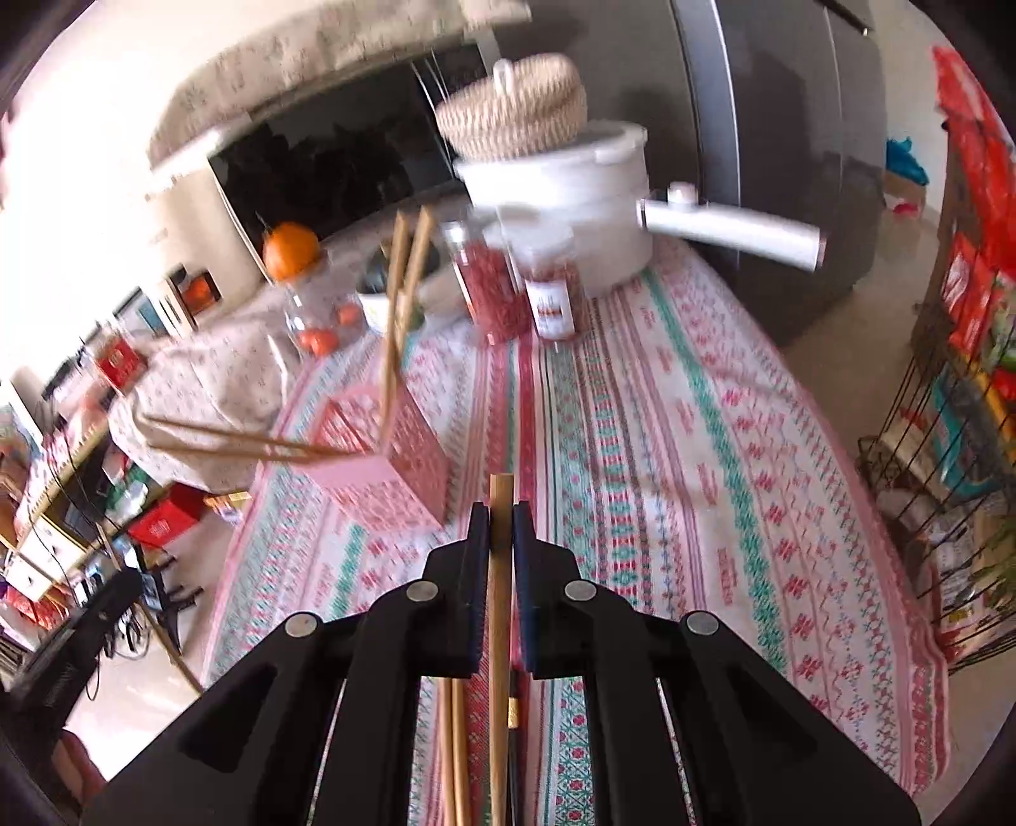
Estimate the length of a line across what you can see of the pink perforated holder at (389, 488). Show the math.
True size ≈ 12.1 cm
Edge pixels: (335, 396), (415, 529)
Size in pixels = √((415 − 335)² + (529 − 396)²) = 155 px
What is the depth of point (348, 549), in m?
0.31
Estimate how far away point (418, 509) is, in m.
0.28
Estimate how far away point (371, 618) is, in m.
0.06
